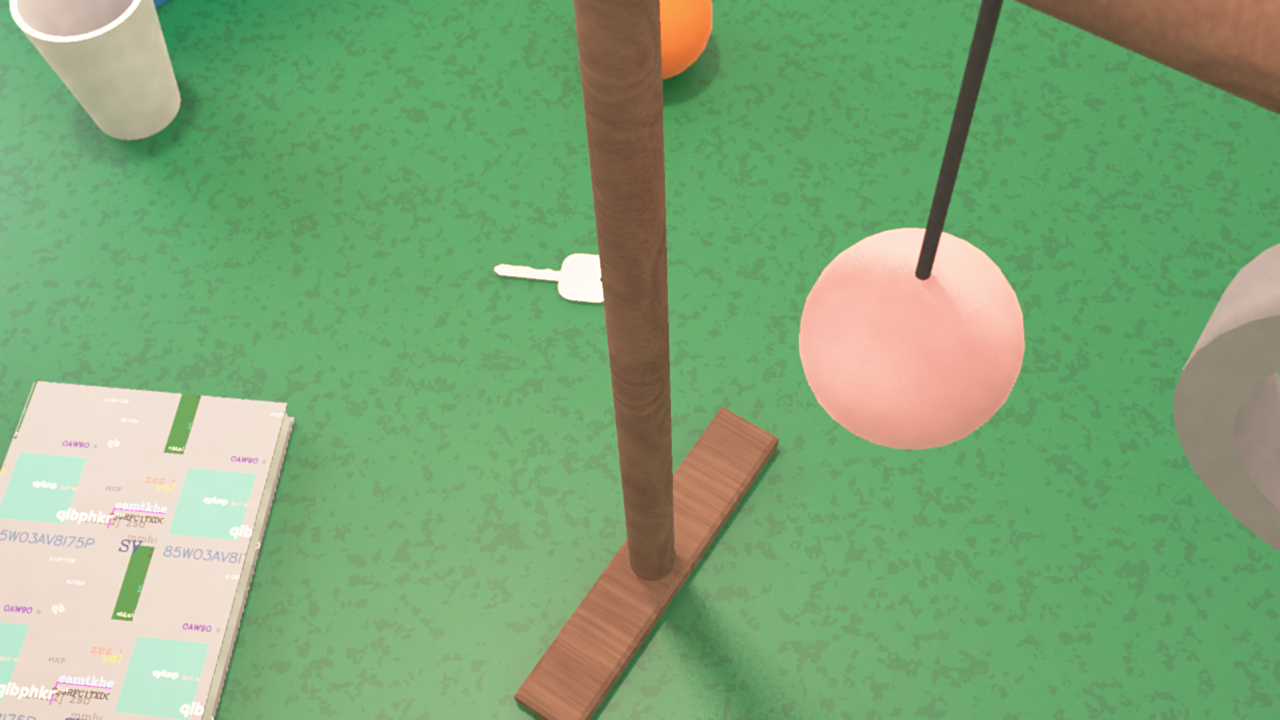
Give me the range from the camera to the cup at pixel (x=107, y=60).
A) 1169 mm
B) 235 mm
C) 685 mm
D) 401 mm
C
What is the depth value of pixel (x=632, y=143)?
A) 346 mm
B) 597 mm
A
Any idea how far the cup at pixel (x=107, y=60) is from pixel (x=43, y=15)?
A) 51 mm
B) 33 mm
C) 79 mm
A
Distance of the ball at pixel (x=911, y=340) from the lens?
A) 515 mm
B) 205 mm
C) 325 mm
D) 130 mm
C
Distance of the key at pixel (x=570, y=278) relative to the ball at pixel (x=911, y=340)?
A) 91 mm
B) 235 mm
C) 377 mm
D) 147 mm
C
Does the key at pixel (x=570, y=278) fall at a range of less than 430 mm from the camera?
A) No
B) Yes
A
